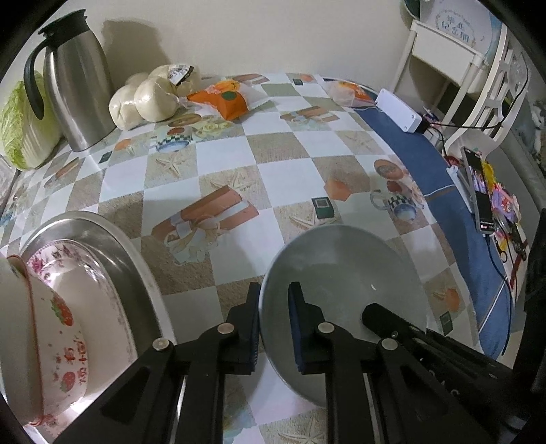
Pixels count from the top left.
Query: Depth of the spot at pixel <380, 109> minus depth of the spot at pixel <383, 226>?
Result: 15.4 cm
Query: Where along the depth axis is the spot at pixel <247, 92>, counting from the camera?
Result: 26.0 cm
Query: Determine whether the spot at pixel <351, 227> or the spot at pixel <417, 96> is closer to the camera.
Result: the spot at pixel <351, 227>
